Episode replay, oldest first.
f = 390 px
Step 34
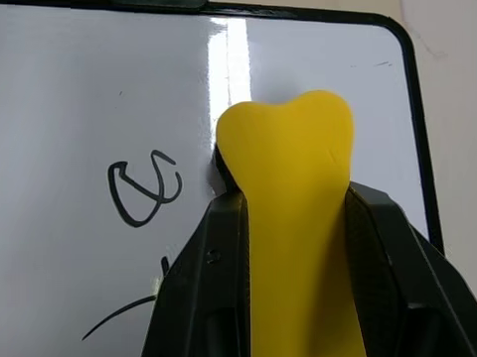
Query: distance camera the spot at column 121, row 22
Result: 0.120 meters
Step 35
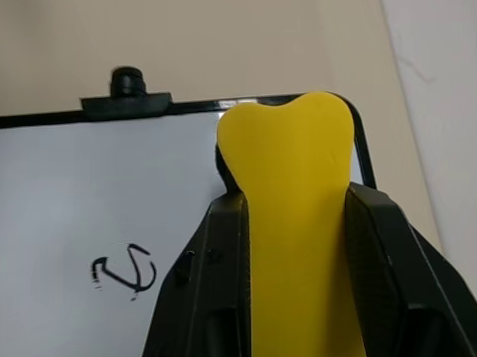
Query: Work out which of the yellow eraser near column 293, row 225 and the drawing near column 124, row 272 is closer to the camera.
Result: the yellow eraser
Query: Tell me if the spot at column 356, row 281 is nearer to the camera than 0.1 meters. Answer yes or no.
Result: yes
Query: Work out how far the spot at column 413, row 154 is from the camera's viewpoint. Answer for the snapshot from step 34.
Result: 0.128 meters
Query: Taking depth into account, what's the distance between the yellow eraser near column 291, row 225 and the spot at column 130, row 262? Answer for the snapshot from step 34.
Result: 0.046 meters
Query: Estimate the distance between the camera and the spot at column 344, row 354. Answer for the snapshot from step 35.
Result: 0.089 meters
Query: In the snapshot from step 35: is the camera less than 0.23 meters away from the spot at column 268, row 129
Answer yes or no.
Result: yes
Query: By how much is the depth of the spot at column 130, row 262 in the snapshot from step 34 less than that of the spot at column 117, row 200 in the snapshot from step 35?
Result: 0.027 meters
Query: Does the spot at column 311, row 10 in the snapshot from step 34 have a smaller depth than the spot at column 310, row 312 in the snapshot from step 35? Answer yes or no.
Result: no
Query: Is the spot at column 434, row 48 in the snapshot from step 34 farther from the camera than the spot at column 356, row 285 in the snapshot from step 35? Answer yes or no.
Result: yes
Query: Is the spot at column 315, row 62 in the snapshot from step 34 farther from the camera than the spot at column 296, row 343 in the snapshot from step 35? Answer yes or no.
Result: yes
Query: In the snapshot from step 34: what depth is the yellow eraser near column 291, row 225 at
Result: 0.096 meters
